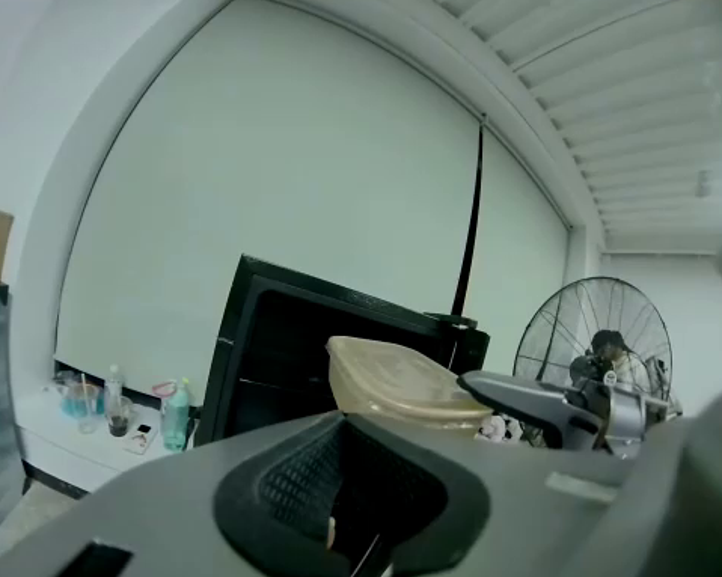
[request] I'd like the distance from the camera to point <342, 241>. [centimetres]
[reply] 89.5 centimetres.
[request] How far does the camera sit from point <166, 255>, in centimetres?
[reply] Approximately 60.1 centimetres.
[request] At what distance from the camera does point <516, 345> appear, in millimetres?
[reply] 1551 millimetres, roughly.
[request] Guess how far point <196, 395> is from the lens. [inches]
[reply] Estimated at 25.1 inches.
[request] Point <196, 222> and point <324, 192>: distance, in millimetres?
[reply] Around 488 millimetres.
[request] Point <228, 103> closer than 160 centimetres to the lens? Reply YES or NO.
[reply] YES
